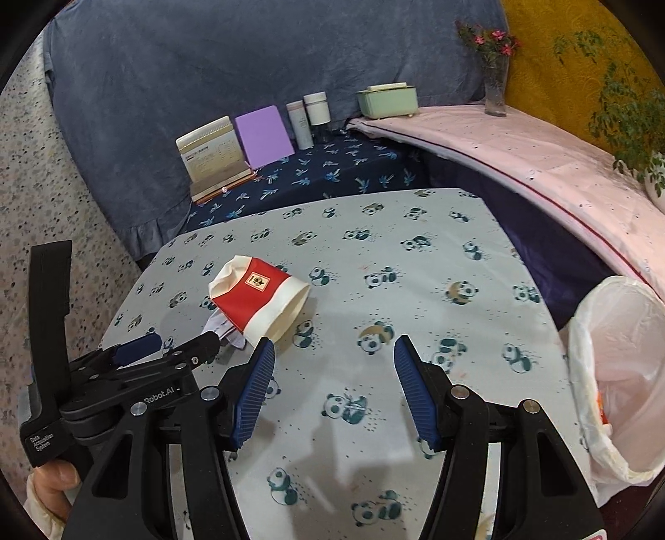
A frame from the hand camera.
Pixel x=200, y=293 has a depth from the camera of 337 mm.
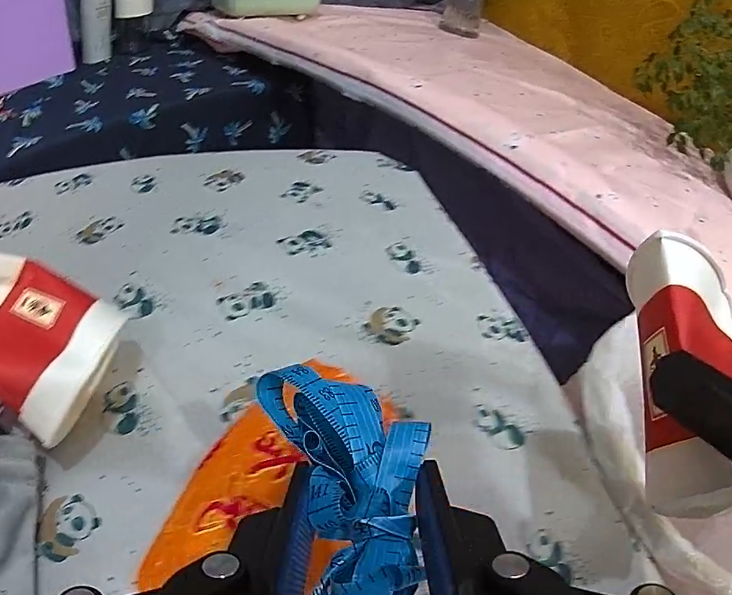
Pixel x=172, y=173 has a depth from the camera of 389 mm.
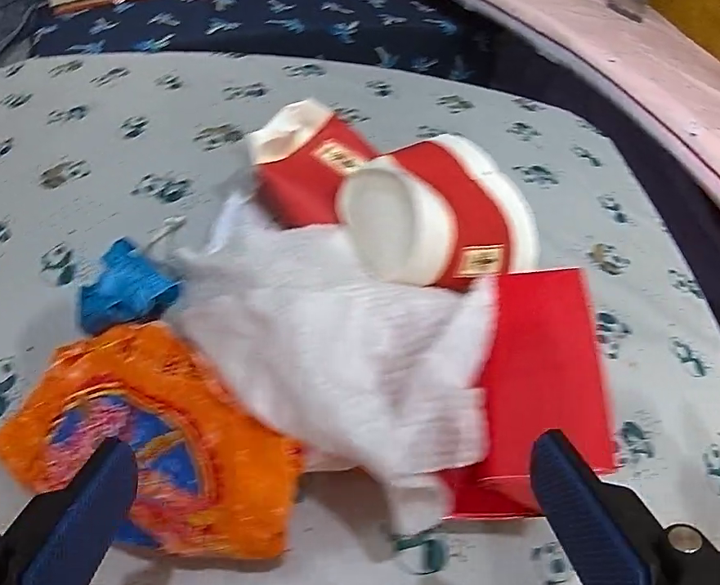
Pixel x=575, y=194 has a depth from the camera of 371 mm.
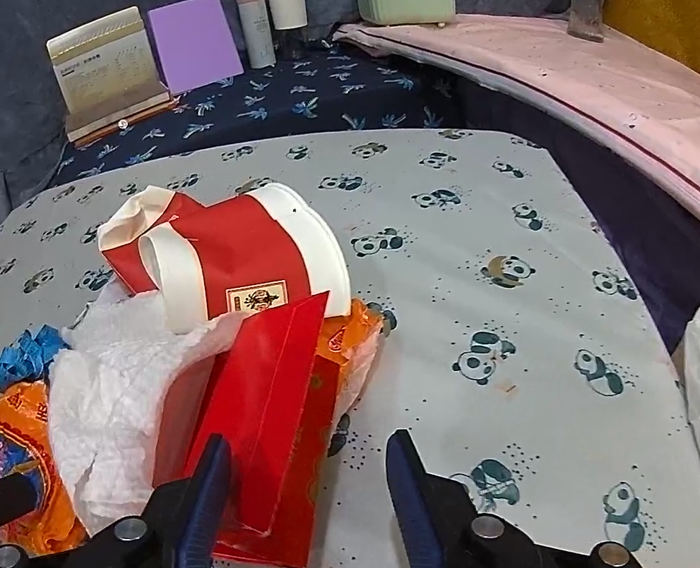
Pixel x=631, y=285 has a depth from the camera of 258 mm.
